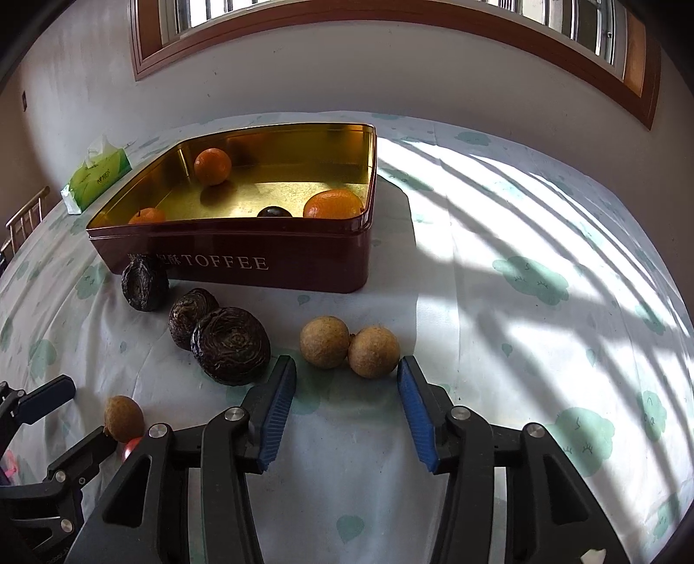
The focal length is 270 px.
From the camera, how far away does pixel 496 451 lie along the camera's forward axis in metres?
0.061

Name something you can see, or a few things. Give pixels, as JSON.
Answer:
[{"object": "small dark fruit", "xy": [274, 213]}]

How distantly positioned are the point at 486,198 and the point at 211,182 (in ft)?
0.936

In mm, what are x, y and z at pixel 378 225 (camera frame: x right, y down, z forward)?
(25, -53, 198)

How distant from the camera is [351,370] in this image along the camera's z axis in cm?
12.7

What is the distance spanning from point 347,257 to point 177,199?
0.755 feet

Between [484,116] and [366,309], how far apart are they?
576 millimetres

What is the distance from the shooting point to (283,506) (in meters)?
0.085

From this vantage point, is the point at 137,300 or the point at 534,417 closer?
the point at 534,417

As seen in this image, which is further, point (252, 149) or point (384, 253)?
point (252, 149)

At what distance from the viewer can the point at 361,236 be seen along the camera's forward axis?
129 mm

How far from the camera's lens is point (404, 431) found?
4.22 inches

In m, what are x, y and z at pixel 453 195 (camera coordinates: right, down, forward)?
(0.105, -0.096, 0.231)

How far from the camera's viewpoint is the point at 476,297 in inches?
6.05

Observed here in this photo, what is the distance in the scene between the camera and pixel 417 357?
13.0 centimetres

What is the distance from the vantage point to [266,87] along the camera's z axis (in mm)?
499

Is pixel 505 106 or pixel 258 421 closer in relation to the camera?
pixel 258 421

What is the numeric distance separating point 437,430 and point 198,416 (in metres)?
0.110
